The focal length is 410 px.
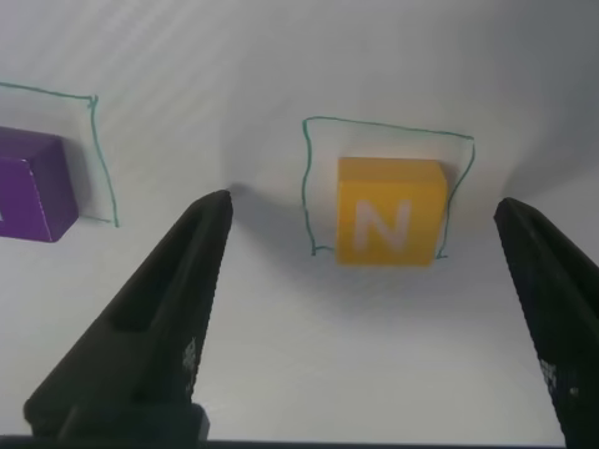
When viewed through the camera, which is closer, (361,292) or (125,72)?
(125,72)

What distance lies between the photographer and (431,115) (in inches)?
4.34

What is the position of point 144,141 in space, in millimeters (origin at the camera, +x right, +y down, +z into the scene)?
(-45, -24, 122)

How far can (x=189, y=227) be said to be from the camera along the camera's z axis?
0.108 m

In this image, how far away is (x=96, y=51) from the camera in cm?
10.9

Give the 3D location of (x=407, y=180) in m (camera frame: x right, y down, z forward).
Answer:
(0.030, -0.012, 0.109)

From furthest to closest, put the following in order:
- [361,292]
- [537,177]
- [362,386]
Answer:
[362,386]
[361,292]
[537,177]

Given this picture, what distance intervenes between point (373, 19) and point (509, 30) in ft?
0.111

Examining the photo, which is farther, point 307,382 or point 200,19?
point 307,382

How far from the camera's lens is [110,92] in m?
0.115

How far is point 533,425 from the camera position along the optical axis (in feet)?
0.642

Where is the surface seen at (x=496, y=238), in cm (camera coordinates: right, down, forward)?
(6.6, 0.5, 13.2)

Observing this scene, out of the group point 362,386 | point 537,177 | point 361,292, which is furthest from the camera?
point 362,386

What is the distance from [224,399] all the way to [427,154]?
0.151m

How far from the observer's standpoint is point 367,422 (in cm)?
20.1

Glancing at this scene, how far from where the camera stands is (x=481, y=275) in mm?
141

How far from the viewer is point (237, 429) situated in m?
0.212

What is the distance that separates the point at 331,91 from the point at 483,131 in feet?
0.146

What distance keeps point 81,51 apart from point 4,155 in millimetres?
34

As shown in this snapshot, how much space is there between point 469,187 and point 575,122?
0.109 feet

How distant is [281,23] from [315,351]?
12.6 centimetres

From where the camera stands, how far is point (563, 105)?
0.105 m
